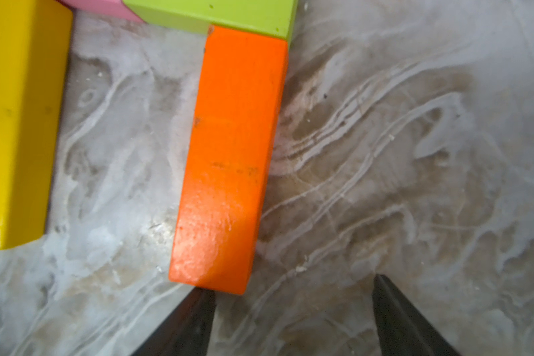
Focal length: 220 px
The Euclidean distance from the gripper fingertips to the yellow block @ (38, 48) is 13.0 cm.
